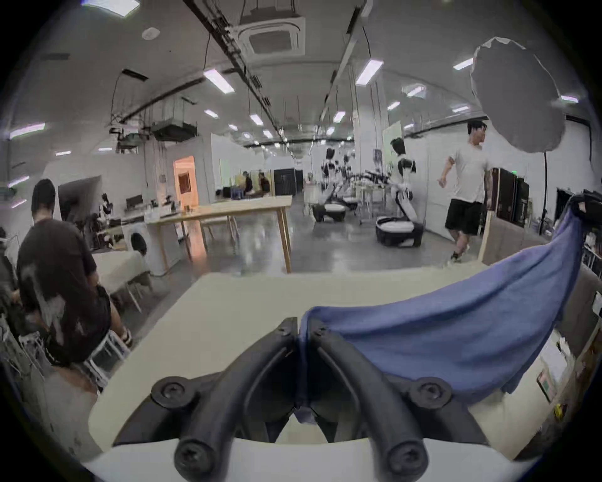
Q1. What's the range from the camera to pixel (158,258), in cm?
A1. 182.5 cm

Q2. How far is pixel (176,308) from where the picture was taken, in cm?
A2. 72.1 cm

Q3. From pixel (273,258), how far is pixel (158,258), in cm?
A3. 157.9 cm

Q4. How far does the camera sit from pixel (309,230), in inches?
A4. 133.9 in

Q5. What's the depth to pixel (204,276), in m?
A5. 1.026 m

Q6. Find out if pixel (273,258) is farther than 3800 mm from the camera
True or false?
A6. false

